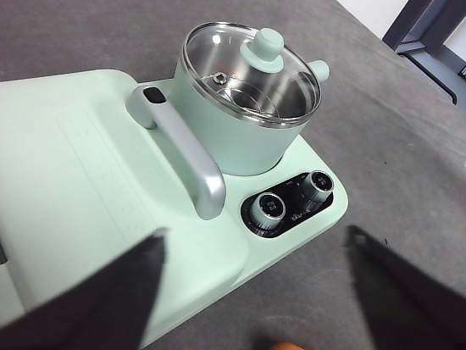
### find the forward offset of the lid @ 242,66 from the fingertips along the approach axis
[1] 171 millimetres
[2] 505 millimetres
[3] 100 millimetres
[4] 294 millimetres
[4]

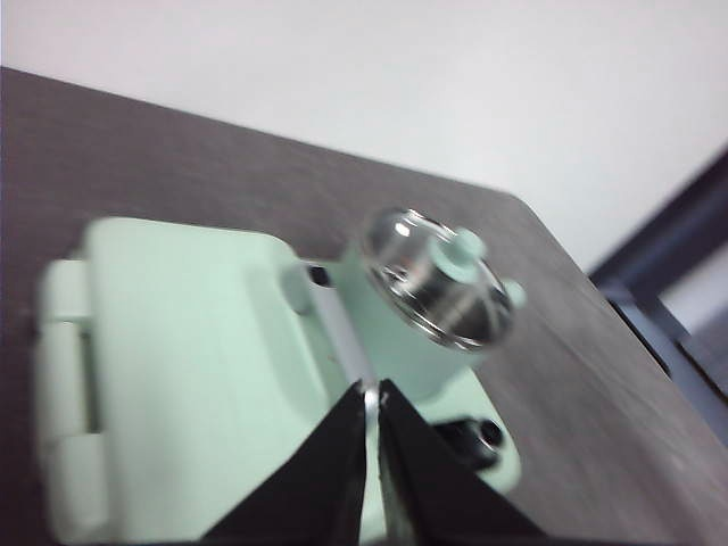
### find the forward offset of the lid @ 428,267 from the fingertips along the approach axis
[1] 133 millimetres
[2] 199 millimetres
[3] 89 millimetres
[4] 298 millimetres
[4]

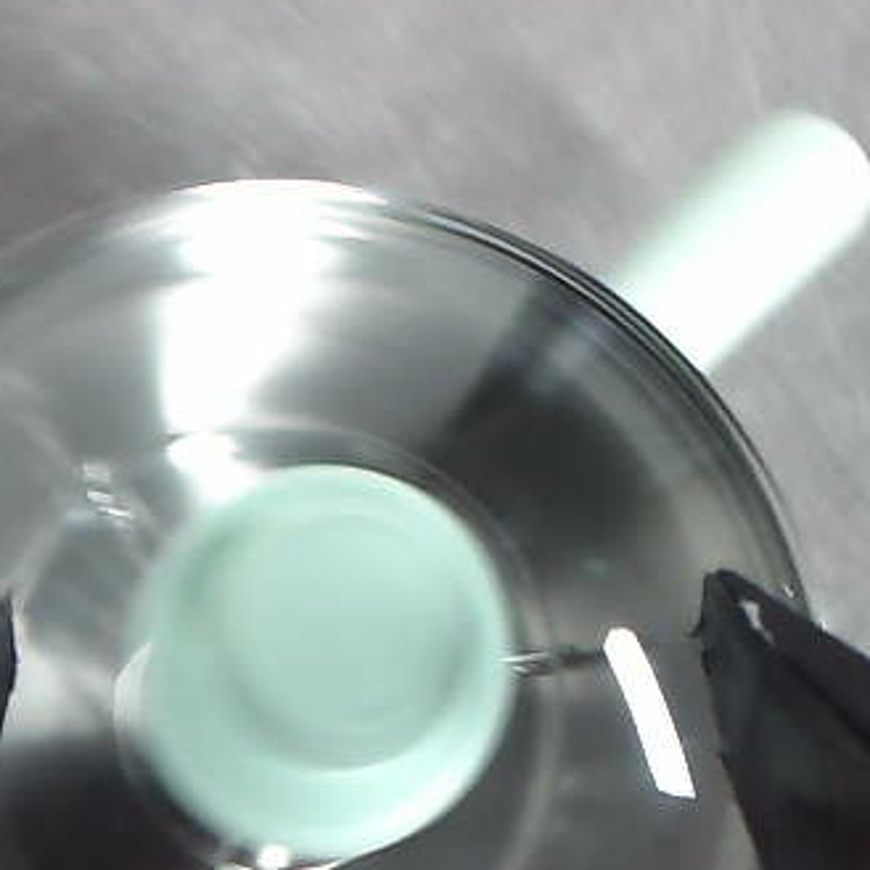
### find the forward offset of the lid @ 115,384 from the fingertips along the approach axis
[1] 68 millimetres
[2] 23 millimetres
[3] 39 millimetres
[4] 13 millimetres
[1]

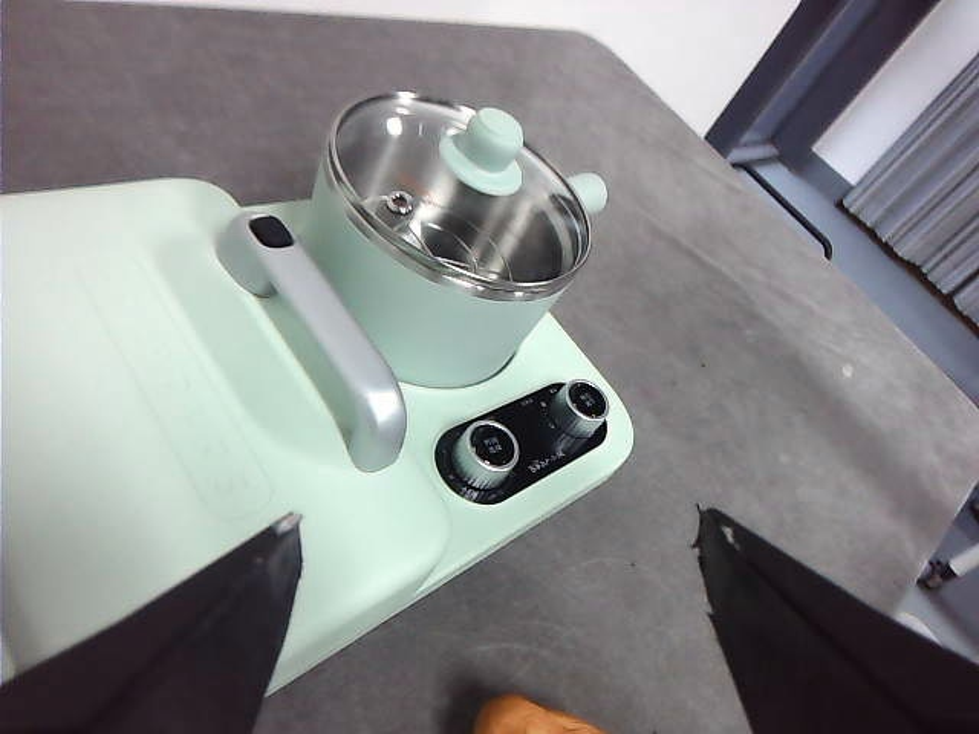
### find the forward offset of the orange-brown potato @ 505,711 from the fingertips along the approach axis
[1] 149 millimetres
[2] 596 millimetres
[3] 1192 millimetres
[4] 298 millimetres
[1]

